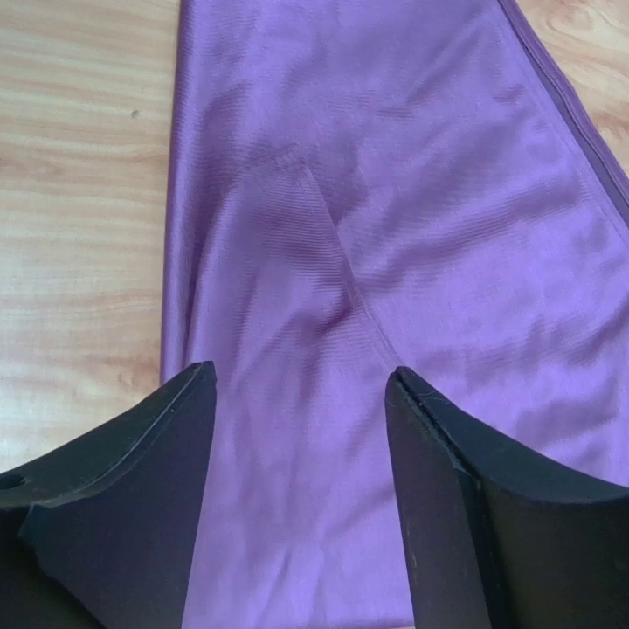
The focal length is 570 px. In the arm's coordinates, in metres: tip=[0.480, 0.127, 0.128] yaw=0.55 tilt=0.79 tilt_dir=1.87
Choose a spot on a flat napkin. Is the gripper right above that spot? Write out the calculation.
Flat napkin: pixel (431, 223)
Spot straight below the gripper: (245, 324)
Offset right in the picture ≈ 0.086 m
Offset up in the picture ≈ 0.043 m
Picture right, in the arm's axes = (cos(yaw), sin(yaw)) = (cos(0.55), sin(0.55)) = (0.853, 0.523)
Picture up, in the arm's axes = (-sin(yaw), cos(yaw)) = (-0.523, 0.853)
Move = offset right × picture right + offset up × picture up = 0.086 × (0.853, 0.523) + 0.043 × (-0.523, 0.853) = (0.051, 0.082) m
Goal = tip + move = (0.480, 0.127) + (0.051, 0.082) = (0.531, 0.209) m
Distance to move = √(0.051² + 0.082²) = 0.097 m
Lined up (within 0.02 m)? 0.097 ≥ 0.02, so no
